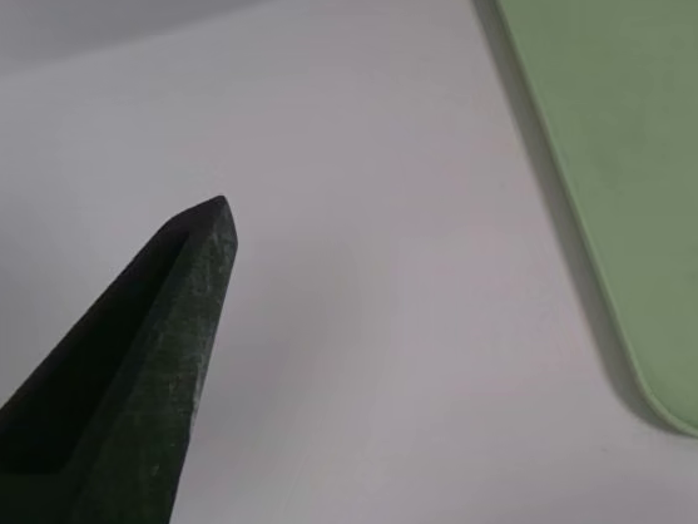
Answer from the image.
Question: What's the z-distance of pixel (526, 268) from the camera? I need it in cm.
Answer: Approximately 30 cm

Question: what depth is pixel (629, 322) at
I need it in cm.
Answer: Approximately 29 cm

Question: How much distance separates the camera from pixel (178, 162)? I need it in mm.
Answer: Approximately 327 mm

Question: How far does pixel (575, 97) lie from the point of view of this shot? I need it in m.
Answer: Approximately 0.31 m

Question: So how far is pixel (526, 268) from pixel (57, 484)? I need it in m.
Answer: Approximately 0.24 m

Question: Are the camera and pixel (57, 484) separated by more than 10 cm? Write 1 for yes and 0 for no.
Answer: 0

